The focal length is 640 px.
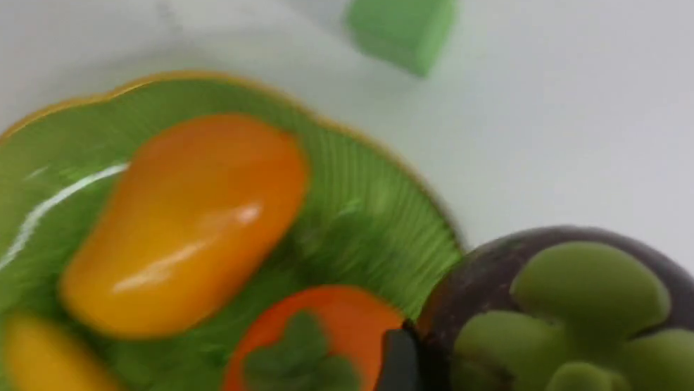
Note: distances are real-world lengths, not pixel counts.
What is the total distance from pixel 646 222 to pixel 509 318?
18.8 centimetres

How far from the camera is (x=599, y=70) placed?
277mm

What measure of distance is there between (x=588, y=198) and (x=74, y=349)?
9.00 inches

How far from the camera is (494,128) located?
28.2 cm

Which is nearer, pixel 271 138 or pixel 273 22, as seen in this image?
pixel 271 138

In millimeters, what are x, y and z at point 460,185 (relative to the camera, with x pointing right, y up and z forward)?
(50, 4, 282)

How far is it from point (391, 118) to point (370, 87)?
1.8cm

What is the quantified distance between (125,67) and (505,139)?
18.8 centimetres

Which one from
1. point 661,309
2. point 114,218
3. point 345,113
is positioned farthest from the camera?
point 345,113

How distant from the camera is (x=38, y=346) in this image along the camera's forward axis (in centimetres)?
26.3

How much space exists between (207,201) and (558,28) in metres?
0.169

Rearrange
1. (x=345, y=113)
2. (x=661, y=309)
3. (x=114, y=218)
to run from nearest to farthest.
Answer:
(x=661, y=309), (x=114, y=218), (x=345, y=113)

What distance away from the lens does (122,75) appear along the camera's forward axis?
32.0 centimetres

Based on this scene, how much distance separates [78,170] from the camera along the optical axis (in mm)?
278

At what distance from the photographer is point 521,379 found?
0.097 meters

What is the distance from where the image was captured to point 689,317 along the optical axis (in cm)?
9.7

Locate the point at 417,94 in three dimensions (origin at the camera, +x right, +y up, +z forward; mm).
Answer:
(32, 46, 291)

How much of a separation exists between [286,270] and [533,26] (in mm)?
152

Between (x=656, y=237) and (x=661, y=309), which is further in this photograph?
(x=656, y=237)

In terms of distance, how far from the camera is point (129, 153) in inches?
10.95

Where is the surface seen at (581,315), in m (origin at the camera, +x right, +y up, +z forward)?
(0.036, -0.019, 0.099)

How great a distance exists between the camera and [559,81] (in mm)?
280

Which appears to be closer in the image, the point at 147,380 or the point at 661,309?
the point at 661,309
